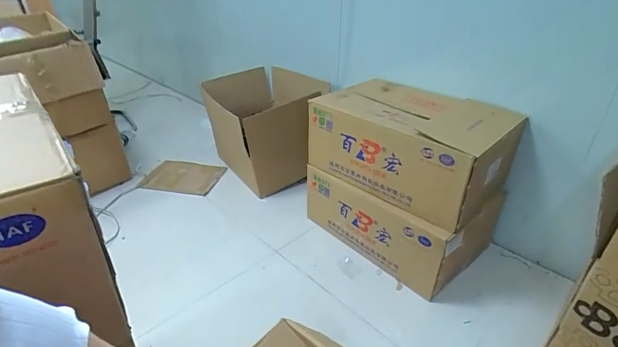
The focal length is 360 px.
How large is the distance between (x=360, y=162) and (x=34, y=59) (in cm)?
136.8

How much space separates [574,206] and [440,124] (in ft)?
1.856

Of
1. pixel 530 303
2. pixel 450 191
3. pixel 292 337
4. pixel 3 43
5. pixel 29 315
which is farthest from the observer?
pixel 3 43

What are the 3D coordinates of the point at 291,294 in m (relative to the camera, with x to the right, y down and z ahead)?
(-0.070, 0.488, 1.445)

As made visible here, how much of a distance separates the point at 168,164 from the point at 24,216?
6.089 ft

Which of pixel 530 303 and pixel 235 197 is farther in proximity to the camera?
pixel 235 197

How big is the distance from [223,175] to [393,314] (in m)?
1.183

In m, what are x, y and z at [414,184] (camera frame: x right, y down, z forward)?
(0.357, 0.037, 1.205)

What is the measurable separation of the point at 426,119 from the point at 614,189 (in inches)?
23.36

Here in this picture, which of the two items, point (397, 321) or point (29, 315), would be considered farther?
point (397, 321)

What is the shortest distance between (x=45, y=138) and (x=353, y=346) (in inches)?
44.17

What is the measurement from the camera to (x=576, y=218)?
127.1 centimetres

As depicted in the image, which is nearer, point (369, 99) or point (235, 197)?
point (369, 99)

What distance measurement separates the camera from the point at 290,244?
1.530 metres

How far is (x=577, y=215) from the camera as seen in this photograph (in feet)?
4.152

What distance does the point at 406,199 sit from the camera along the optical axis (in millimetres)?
1244

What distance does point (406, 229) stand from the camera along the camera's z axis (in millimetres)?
1228

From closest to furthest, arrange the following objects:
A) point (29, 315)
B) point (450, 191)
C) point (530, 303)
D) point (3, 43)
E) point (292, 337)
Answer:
point (29, 315) < point (292, 337) < point (450, 191) < point (530, 303) < point (3, 43)

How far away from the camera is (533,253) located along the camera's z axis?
1.396 metres

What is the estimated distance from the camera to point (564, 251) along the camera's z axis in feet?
4.384

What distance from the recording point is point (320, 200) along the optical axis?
1.569 m

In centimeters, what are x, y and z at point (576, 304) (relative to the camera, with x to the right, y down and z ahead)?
(69.3, 33.9, 92.6)

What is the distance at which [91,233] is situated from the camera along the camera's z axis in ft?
1.409
